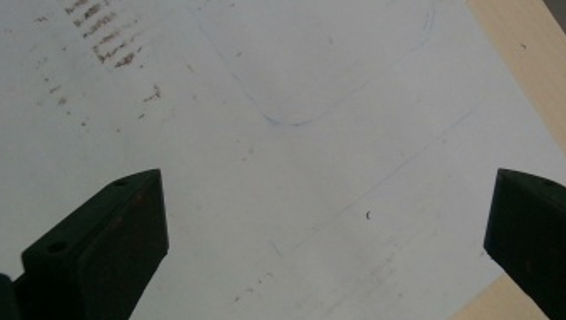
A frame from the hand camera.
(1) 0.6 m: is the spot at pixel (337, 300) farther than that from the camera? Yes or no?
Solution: No
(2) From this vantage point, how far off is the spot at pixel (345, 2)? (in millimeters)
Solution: I'd say 300 mm.
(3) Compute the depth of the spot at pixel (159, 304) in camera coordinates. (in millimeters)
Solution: Depth: 267 mm.
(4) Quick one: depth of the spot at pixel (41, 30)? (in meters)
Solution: 0.272 m from the camera.
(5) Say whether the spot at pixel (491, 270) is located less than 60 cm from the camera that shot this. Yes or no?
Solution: Yes
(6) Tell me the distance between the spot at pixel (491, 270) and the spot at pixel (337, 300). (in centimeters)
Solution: Best guess: 13.4 cm.
